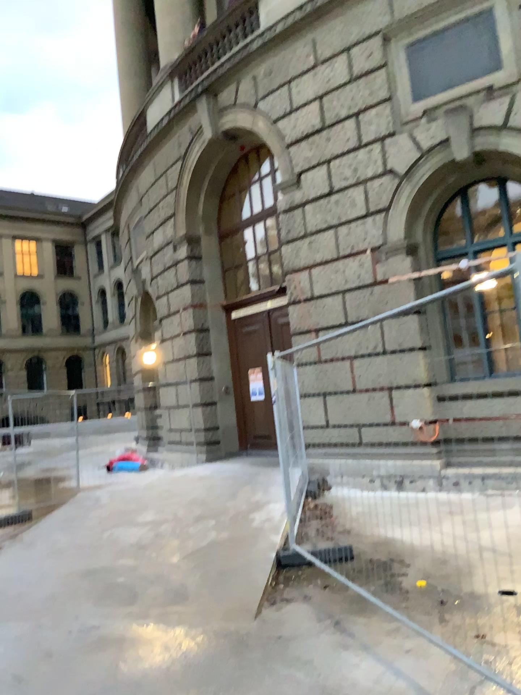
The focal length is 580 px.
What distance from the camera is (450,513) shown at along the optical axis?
9.62 ft

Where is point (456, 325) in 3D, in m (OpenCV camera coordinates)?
(0.95, -0.07, 2.79)

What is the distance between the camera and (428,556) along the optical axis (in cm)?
313

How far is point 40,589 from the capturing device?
15.4ft

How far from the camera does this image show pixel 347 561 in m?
4.23

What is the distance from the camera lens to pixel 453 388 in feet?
9.10

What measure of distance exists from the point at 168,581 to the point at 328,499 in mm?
1504

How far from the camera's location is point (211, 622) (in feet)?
13.0

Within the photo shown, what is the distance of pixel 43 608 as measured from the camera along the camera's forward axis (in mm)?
4320

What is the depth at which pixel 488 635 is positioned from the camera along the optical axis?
3072 mm

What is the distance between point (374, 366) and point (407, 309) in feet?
1.86

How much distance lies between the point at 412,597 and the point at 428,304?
5.50 feet

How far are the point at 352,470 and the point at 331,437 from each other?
41 centimetres

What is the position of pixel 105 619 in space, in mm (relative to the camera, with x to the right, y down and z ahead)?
(-1091, 1982, 4098)

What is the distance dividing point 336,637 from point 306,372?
2.03 metres

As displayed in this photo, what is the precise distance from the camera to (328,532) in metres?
4.56

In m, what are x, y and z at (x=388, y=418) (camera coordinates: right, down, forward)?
(0.77, 0.47, 3.47)
